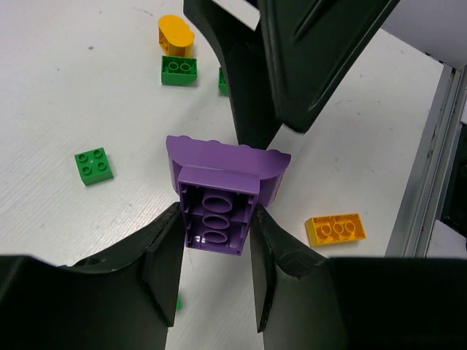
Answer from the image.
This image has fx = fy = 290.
Query: the green lego at x=93, y=164 how wide
[meters]
Result: 0.031
Query: Work out whether the green lego at x=93, y=164 or the purple lego at x=221, y=180 is the more distant one.
Result: green lego
